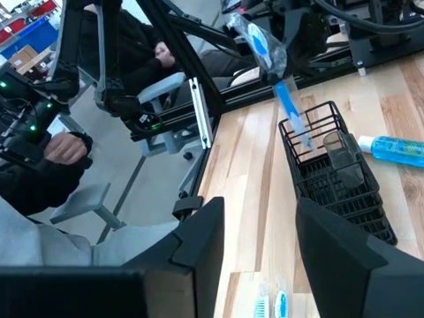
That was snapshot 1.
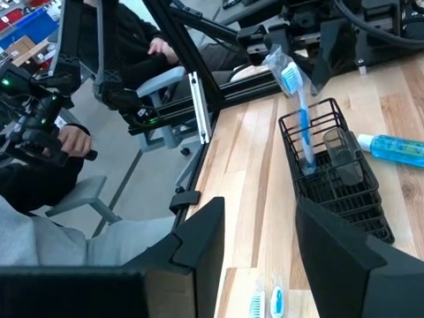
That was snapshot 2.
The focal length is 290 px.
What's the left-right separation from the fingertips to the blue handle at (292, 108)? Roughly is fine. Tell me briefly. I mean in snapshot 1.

0.05 m to the right, approximately.

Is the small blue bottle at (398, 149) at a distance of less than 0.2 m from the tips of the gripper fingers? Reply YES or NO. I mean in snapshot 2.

NO

